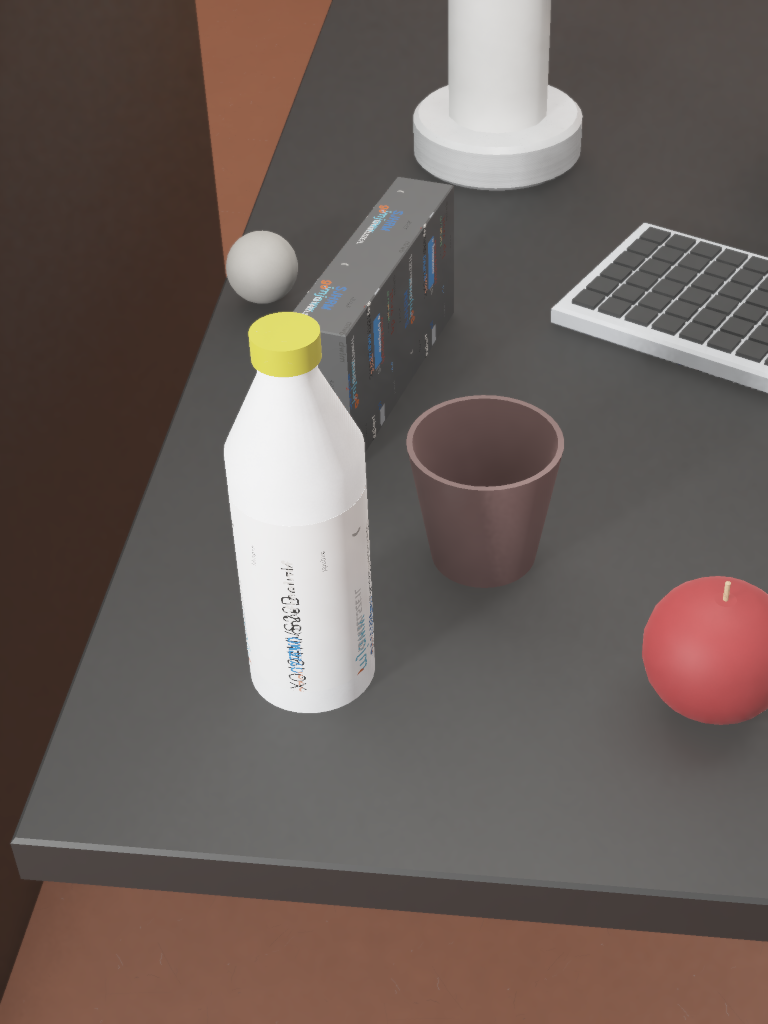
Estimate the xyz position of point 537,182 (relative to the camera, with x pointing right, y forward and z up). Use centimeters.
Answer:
(11.4, 114.4, 24.5)

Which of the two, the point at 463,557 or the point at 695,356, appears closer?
the point at 463,557

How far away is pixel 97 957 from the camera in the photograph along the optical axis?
5.224 feet

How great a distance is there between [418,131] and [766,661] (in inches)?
23.66

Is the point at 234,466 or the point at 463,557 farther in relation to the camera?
the point at 463,557

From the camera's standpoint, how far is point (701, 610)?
0.703 metres

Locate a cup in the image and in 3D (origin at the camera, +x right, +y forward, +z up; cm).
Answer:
(484, 455), at (5.4, 83.2, 3.0)

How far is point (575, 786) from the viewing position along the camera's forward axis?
708mm

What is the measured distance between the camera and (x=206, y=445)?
916mm

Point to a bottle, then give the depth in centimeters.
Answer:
(300, 525), 67.2 centimeters

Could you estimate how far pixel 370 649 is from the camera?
2.462 feet

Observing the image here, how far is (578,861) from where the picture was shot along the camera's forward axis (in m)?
0.676

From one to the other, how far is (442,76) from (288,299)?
0.366m

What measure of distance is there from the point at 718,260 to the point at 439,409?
1.033 ft

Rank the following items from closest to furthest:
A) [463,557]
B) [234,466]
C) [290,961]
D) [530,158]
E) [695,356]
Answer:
[234,466] < [463,557] < [695,356] < [530,158] < [290,961]

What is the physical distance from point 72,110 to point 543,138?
2.231 ft

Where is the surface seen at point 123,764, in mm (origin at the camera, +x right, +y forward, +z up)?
(-123, 727, -119)

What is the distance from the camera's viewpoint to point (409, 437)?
0.790 m

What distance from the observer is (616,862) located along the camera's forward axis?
675mm
